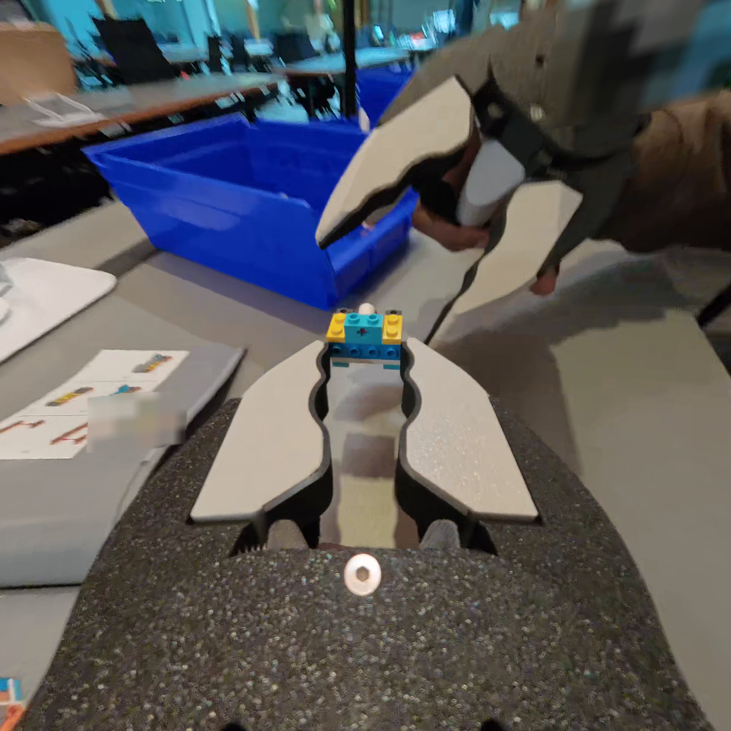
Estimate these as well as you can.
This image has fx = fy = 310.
the spot at pixel (461, 155) ↔ the spot at pixel (536, 386) distance (cm)	16.7
camera-to-spot at pixel (461, 155) distance (cm)	14.1
the spot at pixel (640, 529) depth from viewpoint (cm)	16.5
the spot at pixel (498, 44) camera range (cm)	13.2
